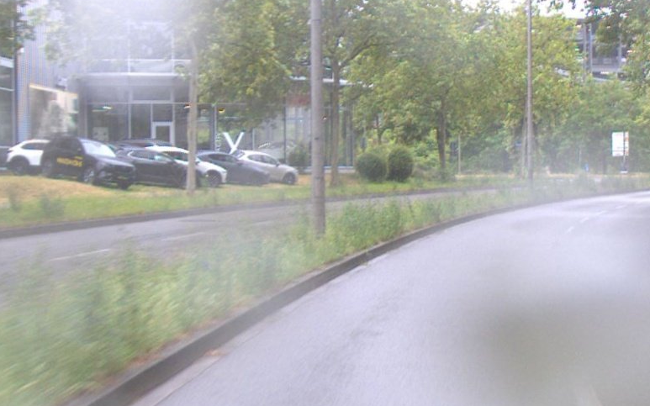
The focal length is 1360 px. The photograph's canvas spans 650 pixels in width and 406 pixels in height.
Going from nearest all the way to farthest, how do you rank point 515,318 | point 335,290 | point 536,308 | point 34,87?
1. point 515,318
2. point 536,308
3. point 335,290
4. point 34,87

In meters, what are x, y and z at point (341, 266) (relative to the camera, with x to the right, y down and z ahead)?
(0.24, 0.85, 18.95)

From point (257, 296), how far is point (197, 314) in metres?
2.38

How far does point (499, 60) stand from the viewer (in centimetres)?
6996

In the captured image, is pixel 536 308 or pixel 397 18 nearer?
pixel 536 308

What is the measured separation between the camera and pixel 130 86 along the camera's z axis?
74.6 metres

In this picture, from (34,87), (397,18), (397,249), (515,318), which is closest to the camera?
(515,318)

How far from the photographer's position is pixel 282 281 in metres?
15.5

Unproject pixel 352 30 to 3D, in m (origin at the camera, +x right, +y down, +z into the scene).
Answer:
(1.19, -7.05, 58.24)

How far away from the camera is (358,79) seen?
2853 inches

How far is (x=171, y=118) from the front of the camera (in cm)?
7513

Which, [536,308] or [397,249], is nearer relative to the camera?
[536,308]

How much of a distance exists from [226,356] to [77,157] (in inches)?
1782

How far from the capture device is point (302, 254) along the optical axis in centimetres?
1835

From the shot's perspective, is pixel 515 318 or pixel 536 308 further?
pixel 536 308

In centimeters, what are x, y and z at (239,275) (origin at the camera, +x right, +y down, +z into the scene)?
(-82, 66, 1331)

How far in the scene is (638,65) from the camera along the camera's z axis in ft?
214

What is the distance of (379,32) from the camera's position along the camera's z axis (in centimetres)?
5487

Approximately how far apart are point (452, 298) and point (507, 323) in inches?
76.6

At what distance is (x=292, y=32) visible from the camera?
185 ft

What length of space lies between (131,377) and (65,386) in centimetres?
137

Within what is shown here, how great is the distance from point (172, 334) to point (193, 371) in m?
0.31

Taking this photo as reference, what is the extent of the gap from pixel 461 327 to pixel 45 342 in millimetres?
5968
